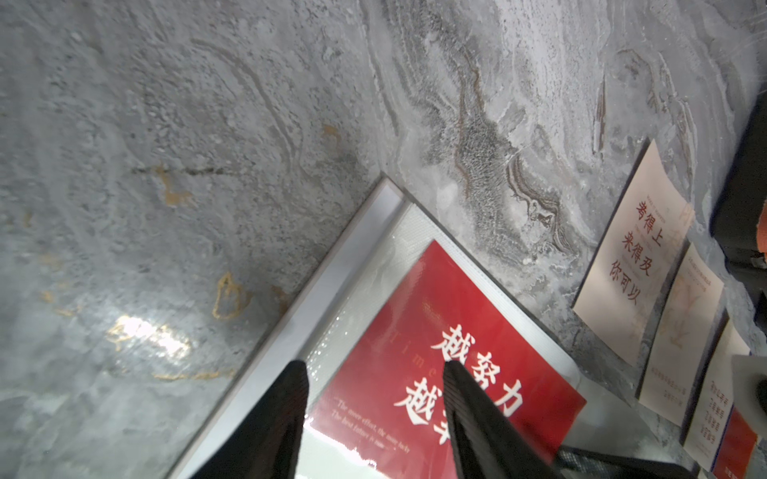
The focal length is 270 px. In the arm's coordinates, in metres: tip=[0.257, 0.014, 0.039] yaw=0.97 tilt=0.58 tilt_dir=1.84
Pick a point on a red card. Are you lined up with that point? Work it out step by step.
Red card: pixel (379, 408)
Going straight down, the gripper lands at: (356, 348)
Error right in the image ≈ 0.011 m
Error up in the image ≈ -0.028 m
Image right, in the arm's axes = (cos(yaw), sin(yaw)) = (cos(0.97), sin(0.97)) = (0.565, 0.825)
Image up, in the arm's axes = (-sin(yaw), cos(yaw)) = (-0.825, 0.565)
Move = error right × image right + error up × image up = 0.011 × (0.565, 0.825) + (-0.028) × (-0.825, 0.565) = (0.029, -0.007) m
Target = tip + move = (0.257, 0.014) + (0.029, -0.007) = (0.286, 0.007) m
Distance to move = √(0.029² + (-0.007)²) = 0.030 m
Lined up (within 0.02 m)? 0.030 ≥ 0.02, so no
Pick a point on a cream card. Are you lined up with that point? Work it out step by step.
Cream card: pixel (640, 245)
Going straight down, the gripper lands at: (356, 348)
Error right in the image ≈ 0.244 m
Error up in the image ≈ 0.031 m
Image right, in the arm's axes = (cos(yaw), sin(yaw)) = (cos(0.97), sin(0.97)) = (0.565, 0.825)
Image up, in the arm's axes = (-sin(yaw), cos(yaw)) = (-0.825, 0.565)
Move = error right × image right + error up × image up = 0.244 × (0.565, 0.825) + 0.031 × (-0.825, 0.565) = (0.112, 0.219) m
Target = tip + move = (0.257, 0.014) + (0.112, 0.219) = (0.369, 0.233) m
Distance to move = √(0.112² + 0.219²) = 0.246 m
Lined up (within 0.02 m)? 0.246 ≥ 0.02, so no
